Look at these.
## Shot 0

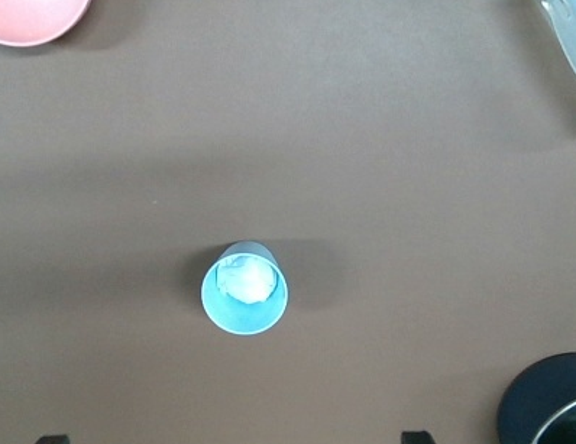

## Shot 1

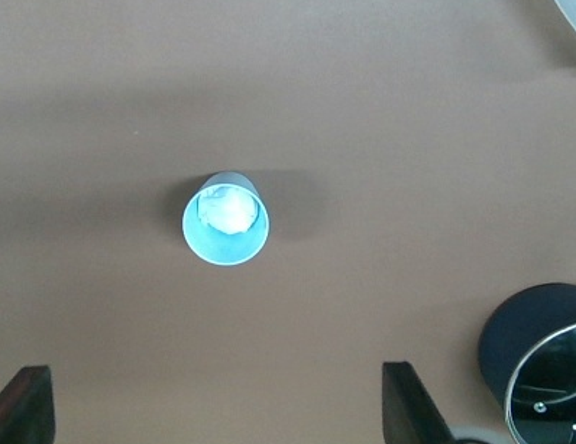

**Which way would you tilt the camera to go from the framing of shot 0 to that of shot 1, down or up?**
down

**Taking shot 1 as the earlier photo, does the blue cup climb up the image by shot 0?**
no

